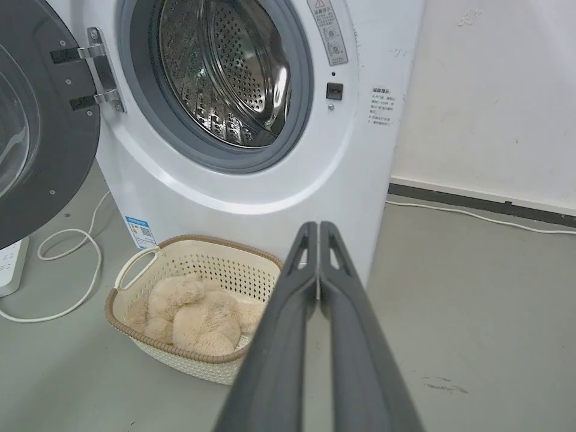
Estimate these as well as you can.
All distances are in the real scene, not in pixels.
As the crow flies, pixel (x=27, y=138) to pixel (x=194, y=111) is 0.271 m.
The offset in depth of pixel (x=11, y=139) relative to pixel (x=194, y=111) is -0.149 m.
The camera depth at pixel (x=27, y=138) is 0.476 m.
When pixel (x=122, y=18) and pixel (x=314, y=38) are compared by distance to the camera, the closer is pixel (x=314, y=38).
